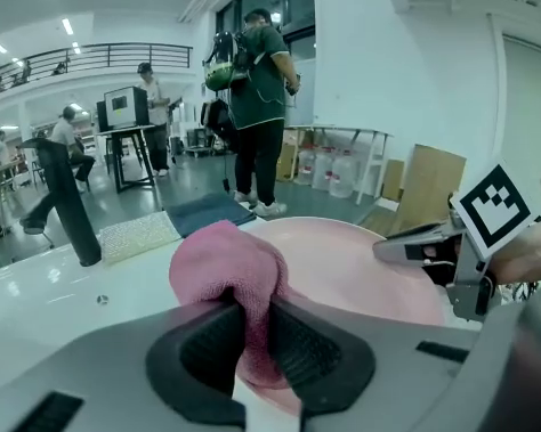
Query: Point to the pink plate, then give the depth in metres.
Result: column 354, row 274, 0.24 m
